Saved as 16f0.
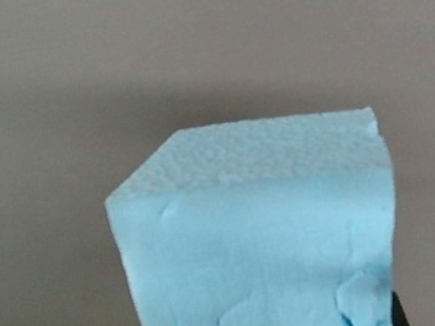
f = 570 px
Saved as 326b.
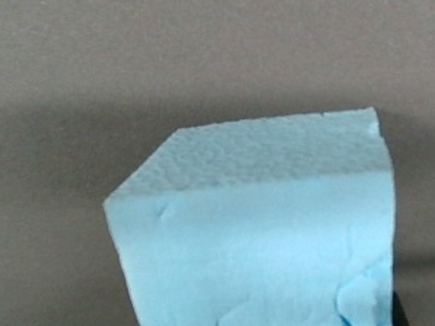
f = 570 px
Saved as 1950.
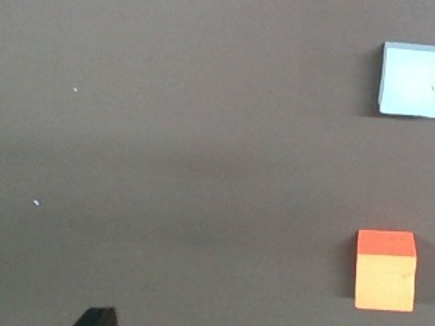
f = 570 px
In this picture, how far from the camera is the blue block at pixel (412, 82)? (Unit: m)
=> The range from the camera to the blue block at pixel (412, 82) is 0.518 m.
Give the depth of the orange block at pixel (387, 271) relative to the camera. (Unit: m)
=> The orange block at pixel (387, 271) appears at a camera distance of 0.563 m.
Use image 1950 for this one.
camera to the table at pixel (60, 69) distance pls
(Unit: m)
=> The distance between the lens and the table at pixel (60, 69) is 0.654 m.
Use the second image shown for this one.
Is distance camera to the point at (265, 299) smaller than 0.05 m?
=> no
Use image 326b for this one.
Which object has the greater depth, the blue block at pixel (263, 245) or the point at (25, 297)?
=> Seen from the camera, of the blue block at pixel (263, 245) and the point at (25, 297) the further one is the point at (25, 297).
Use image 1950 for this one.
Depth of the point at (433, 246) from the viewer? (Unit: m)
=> The distance between the lens and the point at (433, 246) is 0.603 m.
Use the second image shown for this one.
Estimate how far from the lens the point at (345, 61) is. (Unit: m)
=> The point at (345, 61) sits 0.156 m from the camera.
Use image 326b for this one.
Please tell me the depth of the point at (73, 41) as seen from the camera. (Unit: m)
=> The estimated depth of the point at (73, 41) from the camera is 0.170 m.
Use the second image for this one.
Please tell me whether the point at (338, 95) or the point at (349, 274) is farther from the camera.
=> Between the point at (349, 274) and the point at (338, 95), the one that lies farther from the camera is the point at (338, 95).
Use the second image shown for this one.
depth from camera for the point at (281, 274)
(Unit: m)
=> The scene depth at the point at (281, 274) is 0.114 m.
